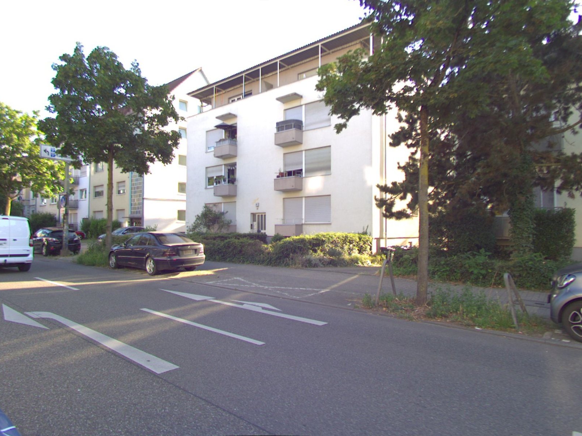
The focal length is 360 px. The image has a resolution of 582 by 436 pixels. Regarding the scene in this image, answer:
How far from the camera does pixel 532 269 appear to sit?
9.21 metres

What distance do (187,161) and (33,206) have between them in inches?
1496

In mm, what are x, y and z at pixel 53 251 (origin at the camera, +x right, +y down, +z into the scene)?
(-12709, 1781, 18625)

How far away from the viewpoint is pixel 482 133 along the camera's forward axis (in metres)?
10.5

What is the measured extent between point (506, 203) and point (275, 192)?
1505 cm

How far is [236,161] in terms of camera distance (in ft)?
85.1

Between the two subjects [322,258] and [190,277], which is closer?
[190,277]

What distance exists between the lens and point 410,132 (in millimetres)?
13065

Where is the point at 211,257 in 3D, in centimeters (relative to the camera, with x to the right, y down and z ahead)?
(-361, 174, 1613)

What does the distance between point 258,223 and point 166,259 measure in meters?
13.8

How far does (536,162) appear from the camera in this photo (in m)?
11.1

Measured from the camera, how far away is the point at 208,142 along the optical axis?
28.1m

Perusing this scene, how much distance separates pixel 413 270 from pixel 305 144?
510 inches

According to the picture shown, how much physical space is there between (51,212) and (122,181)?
20.4 metres

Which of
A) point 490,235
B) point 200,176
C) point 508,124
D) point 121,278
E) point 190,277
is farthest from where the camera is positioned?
point 200,176

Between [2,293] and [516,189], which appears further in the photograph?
[516,189]

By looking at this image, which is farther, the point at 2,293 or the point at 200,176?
the point at 200,176

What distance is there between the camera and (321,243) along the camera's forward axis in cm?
1556

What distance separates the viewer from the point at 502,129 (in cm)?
985

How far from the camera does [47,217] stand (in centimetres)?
4482

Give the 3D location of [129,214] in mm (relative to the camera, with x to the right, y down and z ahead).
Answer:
(-15617, -294, 34105)

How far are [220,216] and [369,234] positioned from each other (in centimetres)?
1192

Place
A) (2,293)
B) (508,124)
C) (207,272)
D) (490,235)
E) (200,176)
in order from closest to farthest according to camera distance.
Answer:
1. (2,293)
2. (508,124)
3. (207,272)
4. (490,235)
5. (200,176)
